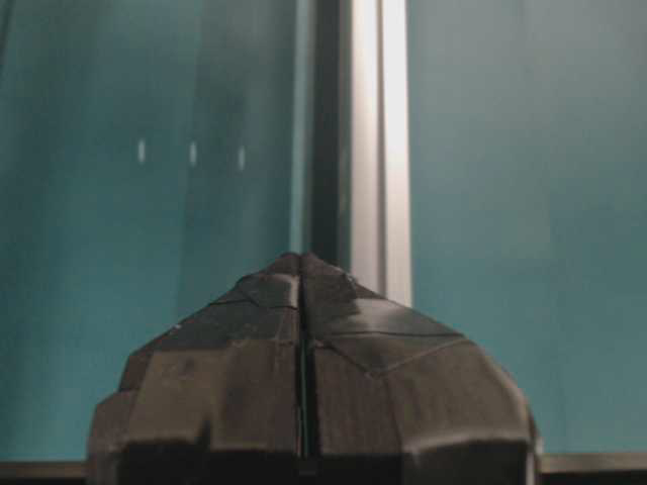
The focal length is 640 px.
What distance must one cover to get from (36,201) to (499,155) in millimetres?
284

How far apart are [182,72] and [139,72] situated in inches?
1.07

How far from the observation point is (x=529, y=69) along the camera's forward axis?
0.431 meters

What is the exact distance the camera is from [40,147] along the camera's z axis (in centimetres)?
38.5

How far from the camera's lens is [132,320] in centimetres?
35.6

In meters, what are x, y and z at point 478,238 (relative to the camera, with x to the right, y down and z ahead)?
(0.102, 0.000, 0.392)

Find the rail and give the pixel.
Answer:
(375, 152)

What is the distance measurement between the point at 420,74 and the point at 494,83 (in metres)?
0.050

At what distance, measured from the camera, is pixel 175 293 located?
363mm

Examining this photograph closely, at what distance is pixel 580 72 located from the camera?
0.434 metres

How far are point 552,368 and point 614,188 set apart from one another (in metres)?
0.125

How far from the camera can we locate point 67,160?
1.260 feet

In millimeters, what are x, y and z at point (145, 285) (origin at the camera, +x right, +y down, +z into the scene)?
(-94, 27, 363)

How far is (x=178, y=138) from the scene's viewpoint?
15.50 inches

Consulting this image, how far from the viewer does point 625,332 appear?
37.7 cm
